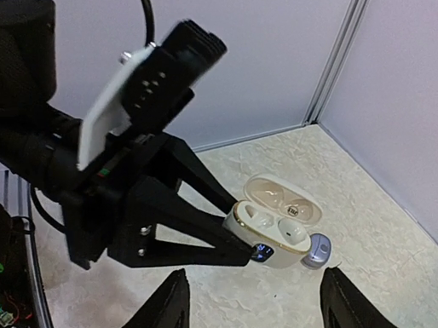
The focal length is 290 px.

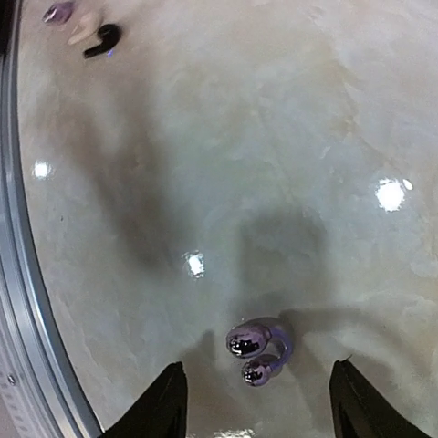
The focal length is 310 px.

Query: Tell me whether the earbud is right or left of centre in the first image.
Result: right
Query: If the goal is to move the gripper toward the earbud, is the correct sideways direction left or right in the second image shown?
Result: left
